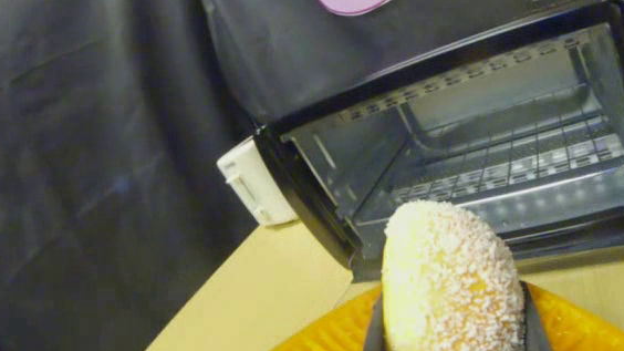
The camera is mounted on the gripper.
From this vantage point, how far off is the spot at pixel (564, 32)? Report lengths in inches.
Looks like 5.7 inches.
How far away from the viewer does the spot at pixel (158, 82) sit? Report lengths in inches.
36.5 inches, roughly.
depth from camera for the spot at pixel (298, 315)
Report lengths in inches.
Depth: 14.8 inches.
